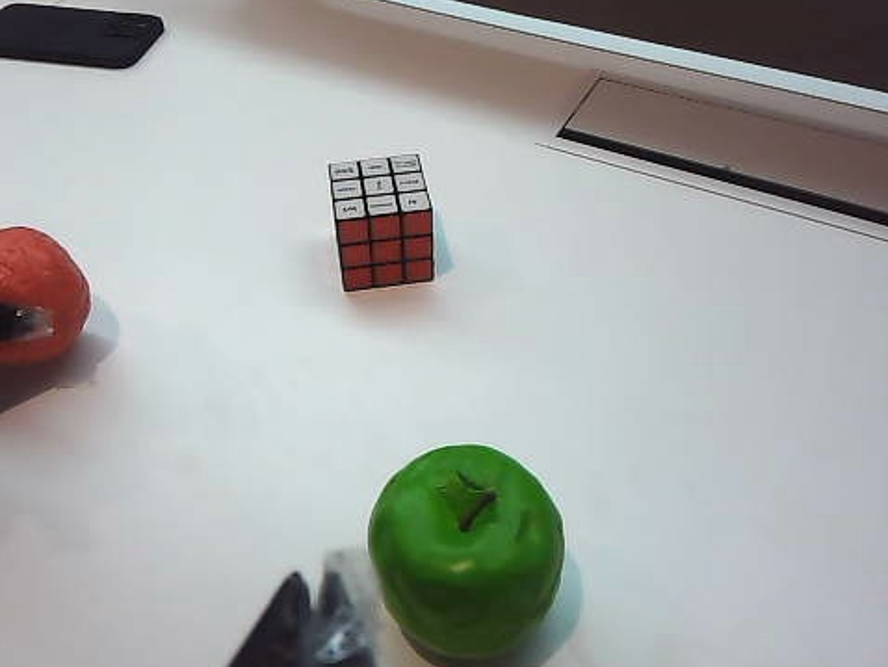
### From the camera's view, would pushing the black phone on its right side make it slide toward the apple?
no

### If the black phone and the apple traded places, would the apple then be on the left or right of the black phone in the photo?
left

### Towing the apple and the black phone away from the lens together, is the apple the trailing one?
yes

